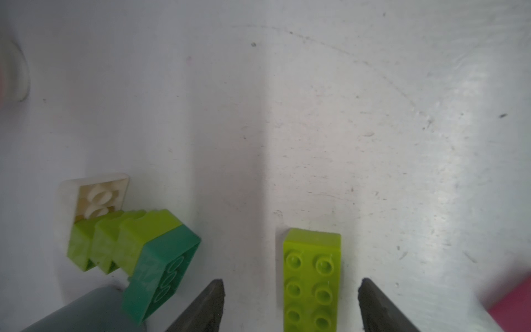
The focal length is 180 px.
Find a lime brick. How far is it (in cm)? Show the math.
Position in the image: (312, 249)
Endpoints: (283, 280), (339, 280)
Span in the image = 339 - 283 = 56 px
Physical span ~ 3.0 cm
Depth = focal length * physical span / span in the image = 180 * 3.0 / 56 = 9.6 cm
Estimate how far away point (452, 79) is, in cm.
8.3
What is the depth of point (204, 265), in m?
0.143
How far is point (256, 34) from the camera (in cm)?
10.2
